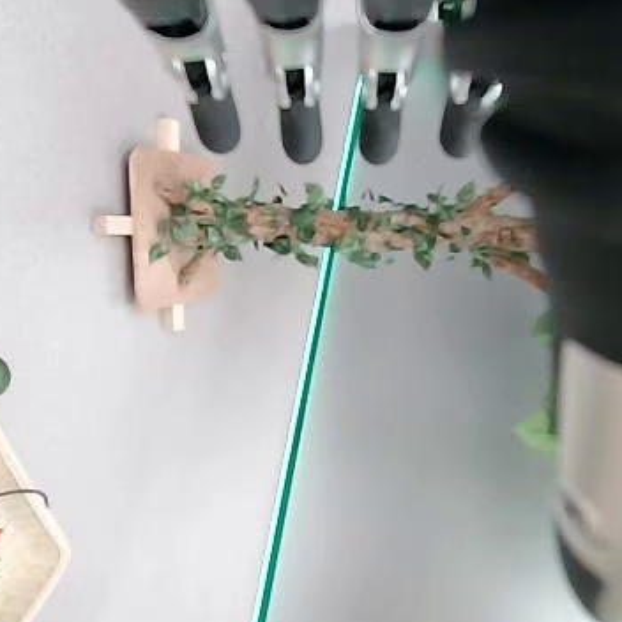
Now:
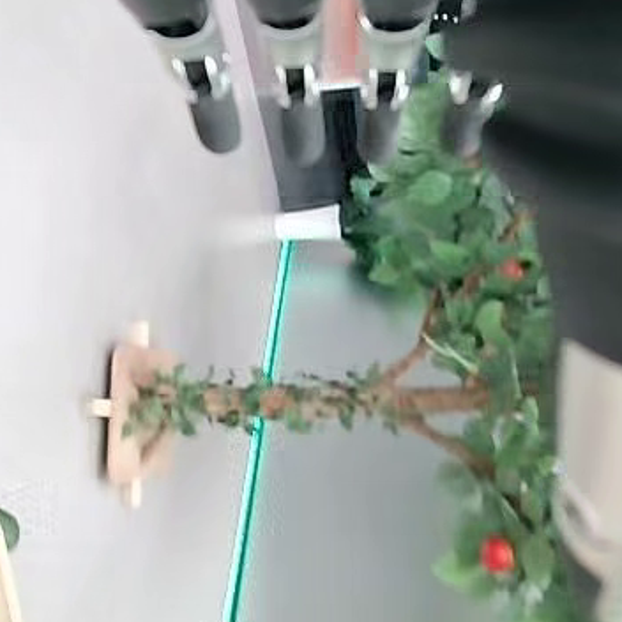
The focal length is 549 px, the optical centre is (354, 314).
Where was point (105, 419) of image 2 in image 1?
[126, 238]
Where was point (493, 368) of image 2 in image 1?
out of view
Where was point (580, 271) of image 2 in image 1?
on the gripper
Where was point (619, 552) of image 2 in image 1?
on the gripper
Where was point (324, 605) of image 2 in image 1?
[384, 434]
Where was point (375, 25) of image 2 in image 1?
on the gripper
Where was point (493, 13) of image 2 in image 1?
on the gripper
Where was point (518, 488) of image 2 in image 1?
out of view
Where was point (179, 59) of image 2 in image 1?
on the gripper
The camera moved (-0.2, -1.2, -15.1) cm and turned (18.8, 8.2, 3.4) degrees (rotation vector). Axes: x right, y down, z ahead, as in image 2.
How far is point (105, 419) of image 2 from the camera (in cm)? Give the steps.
In image 1: (126, 238)
Lens distortion: small
With the camera's turn undone = (126, 238) rotated by (-18.8, -8.2, -3.4) degrees = (24, 439)
Shift in x = 24 − 105 = -81 px
Pixels from centre = 24 − 354 = -330 px
Depth = (focal length × move right − pixels from centre × move ahead) / shift = (549 × (-0.2) − (-330) × (-15.1)) / (-81) = (-109.8 − 4983) / (-81) = -5092.8 / (-81) = 62.9 cm
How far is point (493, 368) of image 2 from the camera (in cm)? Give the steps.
In image 1: out of view, so can't triangulate
Depth ≈ 61.6 cm
